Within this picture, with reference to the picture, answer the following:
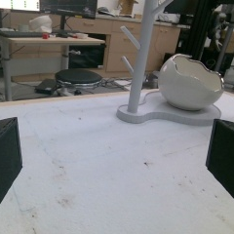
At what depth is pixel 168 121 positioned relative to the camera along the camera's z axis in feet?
1.490

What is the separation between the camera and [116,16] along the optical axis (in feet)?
9.572

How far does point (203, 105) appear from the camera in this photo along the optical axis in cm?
44.9

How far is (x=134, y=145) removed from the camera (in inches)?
13.53

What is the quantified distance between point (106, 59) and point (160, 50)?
1062 mm

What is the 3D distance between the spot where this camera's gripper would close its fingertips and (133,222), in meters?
0.136

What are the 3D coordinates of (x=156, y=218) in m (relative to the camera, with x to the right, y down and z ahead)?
(0.039, 0.103, 0.220)

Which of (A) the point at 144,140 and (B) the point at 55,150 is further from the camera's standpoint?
(A) the point at 144,140

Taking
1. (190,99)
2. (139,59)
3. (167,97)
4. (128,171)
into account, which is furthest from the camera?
(167,97)

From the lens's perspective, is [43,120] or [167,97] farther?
[167,97]

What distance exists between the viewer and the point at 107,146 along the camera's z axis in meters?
0.329

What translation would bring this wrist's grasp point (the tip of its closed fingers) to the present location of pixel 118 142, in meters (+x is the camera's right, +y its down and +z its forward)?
(0.005, 0.033, 0.232)

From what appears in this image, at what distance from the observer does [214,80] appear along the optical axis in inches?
19.69

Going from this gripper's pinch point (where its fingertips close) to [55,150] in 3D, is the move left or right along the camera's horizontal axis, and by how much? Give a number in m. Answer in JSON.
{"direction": "left", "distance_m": 0.085}

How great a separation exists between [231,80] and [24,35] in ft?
11.489

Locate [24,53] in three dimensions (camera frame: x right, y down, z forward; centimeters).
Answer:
(-103.9, -72.2, 228.1)

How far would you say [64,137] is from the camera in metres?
0.330

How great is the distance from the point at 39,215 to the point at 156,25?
3.636 meters

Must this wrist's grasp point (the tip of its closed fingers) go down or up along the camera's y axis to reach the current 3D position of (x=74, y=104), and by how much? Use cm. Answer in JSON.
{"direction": "up", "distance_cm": 3.4}

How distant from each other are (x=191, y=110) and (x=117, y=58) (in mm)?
2864

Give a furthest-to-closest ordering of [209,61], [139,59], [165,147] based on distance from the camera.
[209,61], [139,59], [165,147]

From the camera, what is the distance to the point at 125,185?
0.838 ft

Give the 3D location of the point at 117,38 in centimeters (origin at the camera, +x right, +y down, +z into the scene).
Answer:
(0.0, -113.1, 306.5)

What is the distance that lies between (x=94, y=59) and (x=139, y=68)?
9.122 ft

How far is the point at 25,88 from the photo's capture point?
87.36 inches

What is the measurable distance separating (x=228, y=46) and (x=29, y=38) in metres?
3.456

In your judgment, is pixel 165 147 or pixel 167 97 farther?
pixel 167 97
